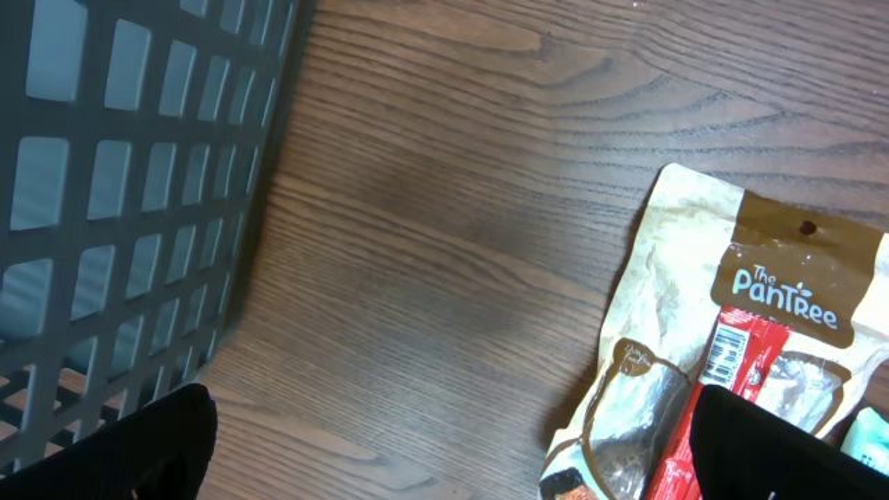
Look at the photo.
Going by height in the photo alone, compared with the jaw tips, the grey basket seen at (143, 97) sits higher.
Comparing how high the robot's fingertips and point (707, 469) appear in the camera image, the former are higher.
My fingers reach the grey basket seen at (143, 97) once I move 0.094 meters left, 0.054 meters up and 0.077 meters forward.
